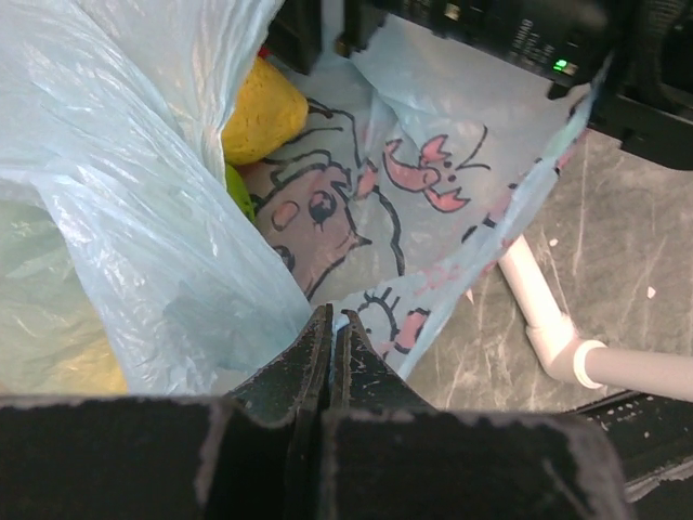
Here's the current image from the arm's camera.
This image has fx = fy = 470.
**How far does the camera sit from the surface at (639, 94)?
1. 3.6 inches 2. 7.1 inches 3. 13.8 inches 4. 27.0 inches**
2. 7.1 inches

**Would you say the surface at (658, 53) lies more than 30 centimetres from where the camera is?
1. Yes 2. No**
2. No

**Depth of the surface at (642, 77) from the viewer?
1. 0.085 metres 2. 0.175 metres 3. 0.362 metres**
2. 0.175 metres

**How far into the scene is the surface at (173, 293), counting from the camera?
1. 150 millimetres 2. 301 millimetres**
1. 150 millimetres

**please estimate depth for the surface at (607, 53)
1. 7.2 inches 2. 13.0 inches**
1. 7.2 inches

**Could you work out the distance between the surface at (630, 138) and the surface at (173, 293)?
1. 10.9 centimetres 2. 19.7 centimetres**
2. 19.7 centimetres

